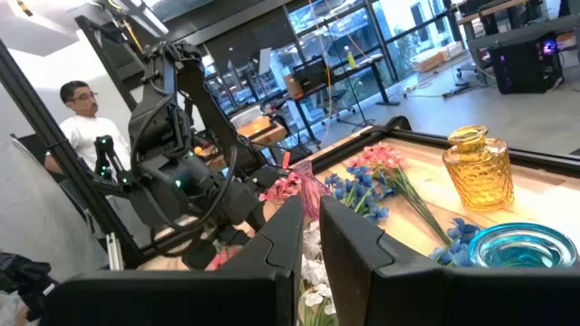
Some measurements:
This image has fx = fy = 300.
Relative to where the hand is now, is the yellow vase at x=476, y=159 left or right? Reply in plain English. Should be right.
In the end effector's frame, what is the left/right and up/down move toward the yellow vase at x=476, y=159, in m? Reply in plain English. Shift 0.216 m to the right and 0.068 m down.
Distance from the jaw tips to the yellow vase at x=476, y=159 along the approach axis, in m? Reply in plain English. The yellow vase at x=476, y=159 is 0.235 m ahead.
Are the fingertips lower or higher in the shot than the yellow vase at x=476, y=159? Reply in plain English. The fingertips are lower in the shot.
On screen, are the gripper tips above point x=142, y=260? Yes.
